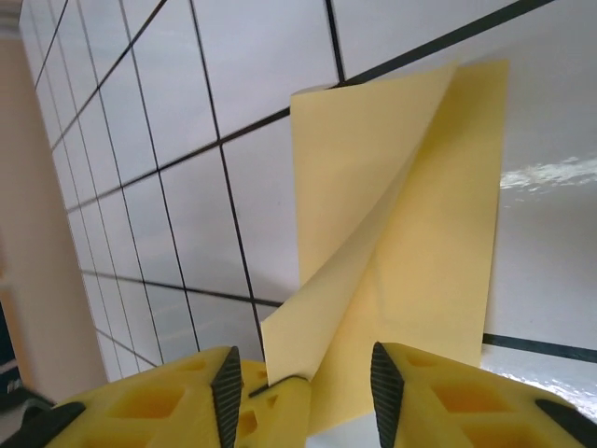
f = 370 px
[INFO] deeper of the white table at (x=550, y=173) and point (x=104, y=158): point (x=104, y=158)
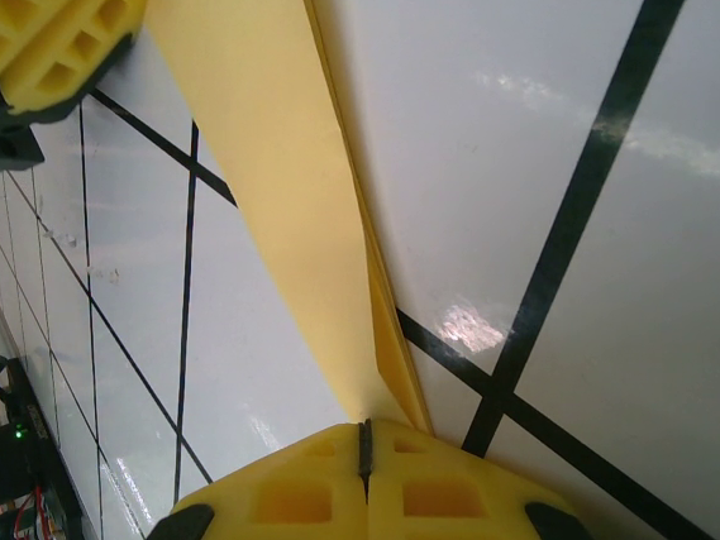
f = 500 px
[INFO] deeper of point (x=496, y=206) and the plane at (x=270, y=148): the plane at (x=270, y=148)
